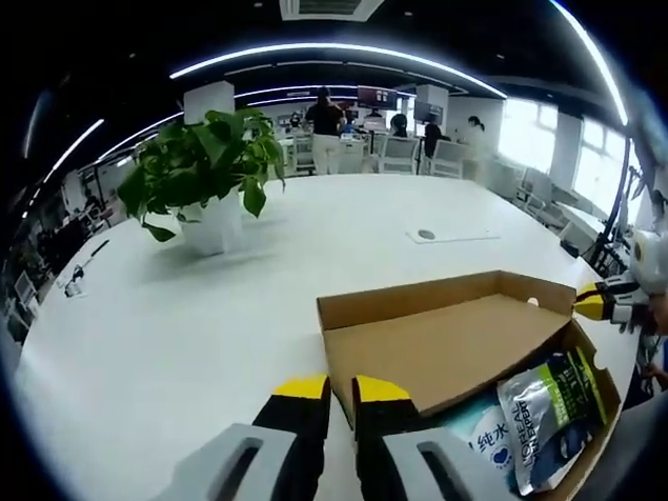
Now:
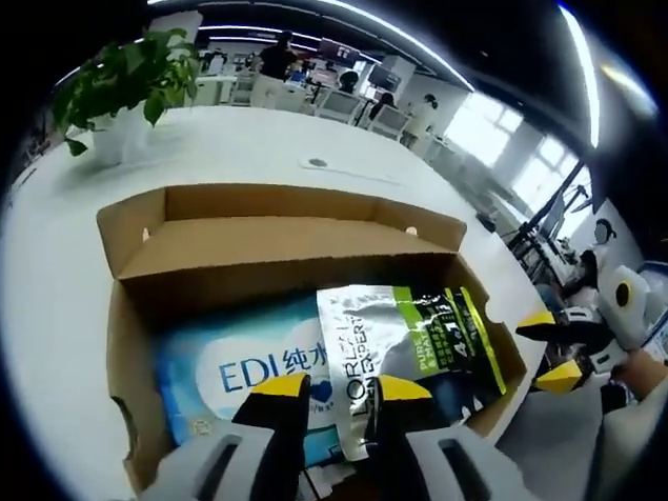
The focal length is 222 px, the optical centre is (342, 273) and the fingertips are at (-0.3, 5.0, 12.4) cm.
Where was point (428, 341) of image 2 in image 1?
[562, 402]
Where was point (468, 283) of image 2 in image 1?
[581, 342]
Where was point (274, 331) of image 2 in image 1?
[467, 423]
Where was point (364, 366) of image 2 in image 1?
[529, 433]
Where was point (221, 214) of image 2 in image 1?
[379, 318]
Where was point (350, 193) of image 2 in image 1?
[476, 274]
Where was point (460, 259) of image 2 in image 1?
[575, 324]
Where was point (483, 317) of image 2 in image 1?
[592, 367]
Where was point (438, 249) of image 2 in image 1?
[559, 320]
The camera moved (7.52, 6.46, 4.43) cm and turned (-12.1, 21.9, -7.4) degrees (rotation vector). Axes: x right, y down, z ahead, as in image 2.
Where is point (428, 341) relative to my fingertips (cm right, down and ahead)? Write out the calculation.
In image 1: (562, 402)
Lens distortion: too large to triangulate
Depth by eye ≈ 15.2 cm
Right of the camera ≈ 6.4 cm
Down from the camera ≈ 5.1 cm
Offset = (right, down, depth) - fingertips = (6.4, 5.1, 15.2) - (-0.3, 5.0, 12.4) = (6.7, 0.1, 2.8) cm
Between the fingers? no
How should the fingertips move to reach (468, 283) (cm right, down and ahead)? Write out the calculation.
In image 1: (581, 342)
Lens distortion: too large to triangulate
Depth by eye ≈ 20.7 cm
Right of the camera ≈ 13.2 cm
Down from the camera ≈ 1.0 cm
Offset = (right, down, depth) - fingertips = (13.2, 1.0, 20.7) - (-0.3, 5.0, 12.4) = (13.5, -4.0, 8.3) cm
Between the fingers? no
